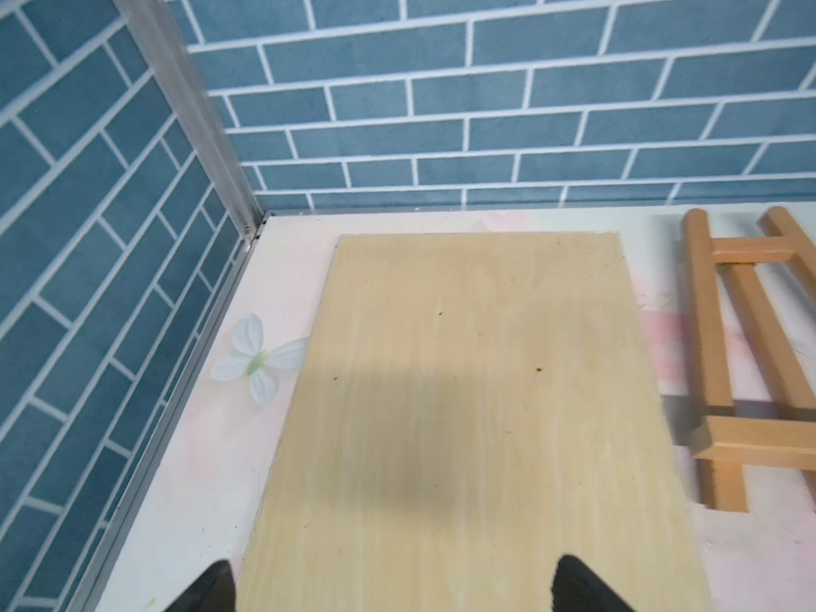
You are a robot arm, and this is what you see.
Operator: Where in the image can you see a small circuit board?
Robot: This photo doesn't show any small circuit board.
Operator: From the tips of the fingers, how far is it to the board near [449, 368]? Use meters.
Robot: About 0.248 m
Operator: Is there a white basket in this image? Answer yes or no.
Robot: No
